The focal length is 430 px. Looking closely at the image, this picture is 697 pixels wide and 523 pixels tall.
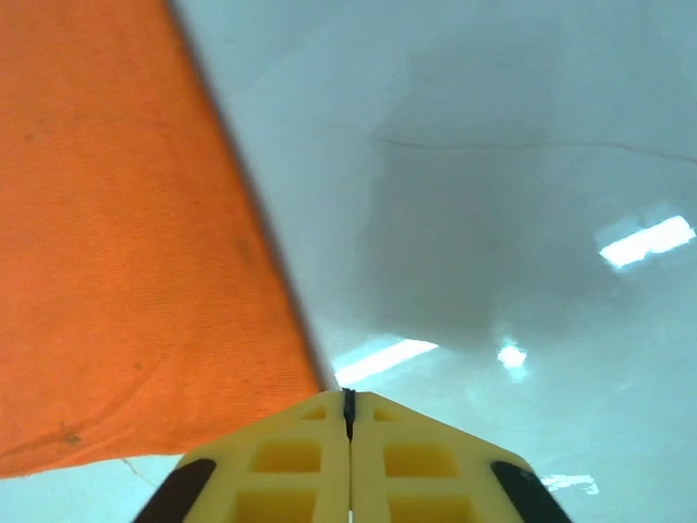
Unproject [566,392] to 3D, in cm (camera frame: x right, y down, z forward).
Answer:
(5.3, 3.2, 10.3)

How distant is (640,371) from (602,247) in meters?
0.032

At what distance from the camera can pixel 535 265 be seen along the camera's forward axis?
0.308ft

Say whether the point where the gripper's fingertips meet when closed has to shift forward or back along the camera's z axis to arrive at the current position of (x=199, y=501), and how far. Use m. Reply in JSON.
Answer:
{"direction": "back", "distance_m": 0.040}

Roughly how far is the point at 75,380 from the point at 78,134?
0.087m

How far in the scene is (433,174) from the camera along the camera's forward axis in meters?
0.093

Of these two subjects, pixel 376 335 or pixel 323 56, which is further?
pixel 376 335

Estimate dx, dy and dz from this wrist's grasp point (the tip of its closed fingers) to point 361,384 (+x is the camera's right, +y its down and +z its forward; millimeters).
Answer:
(3, 0, 24)

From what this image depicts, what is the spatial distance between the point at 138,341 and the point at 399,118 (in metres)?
0.103

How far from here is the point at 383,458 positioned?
67 millimetres

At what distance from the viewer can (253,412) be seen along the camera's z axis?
5.14 inches

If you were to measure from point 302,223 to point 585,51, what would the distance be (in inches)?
2.66

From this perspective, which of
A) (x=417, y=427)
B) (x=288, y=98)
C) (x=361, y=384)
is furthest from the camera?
(x=361, y=384)

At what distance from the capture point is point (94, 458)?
160 millimetres

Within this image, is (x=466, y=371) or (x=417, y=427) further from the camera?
(x=466, y=371)

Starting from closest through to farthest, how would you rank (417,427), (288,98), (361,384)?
(417,427) → (288,98) → (361,384)

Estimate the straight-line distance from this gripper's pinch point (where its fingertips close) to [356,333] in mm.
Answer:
24

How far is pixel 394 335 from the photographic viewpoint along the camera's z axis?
10.9cm

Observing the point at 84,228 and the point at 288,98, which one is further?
the point at 84,228

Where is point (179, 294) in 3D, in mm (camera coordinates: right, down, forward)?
(-48, 9, 122)

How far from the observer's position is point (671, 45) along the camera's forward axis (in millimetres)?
74

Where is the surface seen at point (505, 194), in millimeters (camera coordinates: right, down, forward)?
(34, -14, 90)

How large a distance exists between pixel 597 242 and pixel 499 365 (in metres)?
0.037

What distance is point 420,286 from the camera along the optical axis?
0.337 feet

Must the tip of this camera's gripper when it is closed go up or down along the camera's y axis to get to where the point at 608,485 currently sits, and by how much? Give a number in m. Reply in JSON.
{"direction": "down", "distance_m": 0.024}

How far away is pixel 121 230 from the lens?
11.9 centimetres

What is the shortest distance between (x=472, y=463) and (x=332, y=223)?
6.0cm
